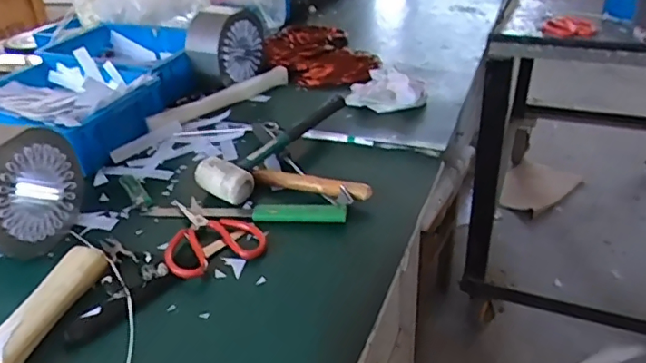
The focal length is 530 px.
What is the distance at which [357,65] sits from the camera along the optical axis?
3.307 feet

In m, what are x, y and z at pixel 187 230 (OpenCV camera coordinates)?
(-0.164, 0.059, 0.640)

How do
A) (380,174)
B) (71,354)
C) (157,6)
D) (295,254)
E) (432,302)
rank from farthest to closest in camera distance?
(432,302) > (157,6) > (380,174) > (295,254) > (71,354)

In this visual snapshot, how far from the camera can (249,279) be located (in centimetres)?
58.9

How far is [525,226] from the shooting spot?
1.724m

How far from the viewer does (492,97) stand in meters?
0.852

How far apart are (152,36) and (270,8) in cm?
26.7

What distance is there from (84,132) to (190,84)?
10.15 inches

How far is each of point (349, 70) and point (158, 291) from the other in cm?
60.1

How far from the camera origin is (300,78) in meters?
1.027

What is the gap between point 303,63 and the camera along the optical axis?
1056 millimetres

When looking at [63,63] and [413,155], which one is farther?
[63,63]

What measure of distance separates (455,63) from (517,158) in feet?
3.836

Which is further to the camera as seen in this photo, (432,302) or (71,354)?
(432,302)

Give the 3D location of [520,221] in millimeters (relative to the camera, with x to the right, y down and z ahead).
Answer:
(637, 130, 1713)

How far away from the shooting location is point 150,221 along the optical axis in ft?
2.216

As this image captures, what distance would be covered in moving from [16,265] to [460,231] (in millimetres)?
1362

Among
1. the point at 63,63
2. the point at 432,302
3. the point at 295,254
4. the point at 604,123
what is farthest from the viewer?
the point at 604,123

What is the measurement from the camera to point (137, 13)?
1.030 meters

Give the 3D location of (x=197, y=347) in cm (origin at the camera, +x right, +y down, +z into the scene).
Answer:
(-12.1, 15.9, 51.0)

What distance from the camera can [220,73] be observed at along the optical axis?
0.909 meters

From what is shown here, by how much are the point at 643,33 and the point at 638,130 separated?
0.957 metres

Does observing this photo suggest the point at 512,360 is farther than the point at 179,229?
Yes
